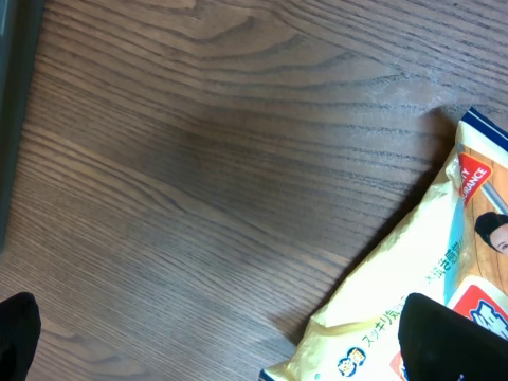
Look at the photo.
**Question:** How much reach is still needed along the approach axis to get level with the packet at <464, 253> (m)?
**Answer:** 0.083 m

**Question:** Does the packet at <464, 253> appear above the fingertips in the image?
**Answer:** yes

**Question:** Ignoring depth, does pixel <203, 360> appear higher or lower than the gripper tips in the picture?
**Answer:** lower

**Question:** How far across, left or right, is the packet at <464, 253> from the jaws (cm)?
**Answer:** 13.9 cm to the right

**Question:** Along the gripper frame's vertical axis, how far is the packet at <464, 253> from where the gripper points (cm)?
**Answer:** 4.1 cm down

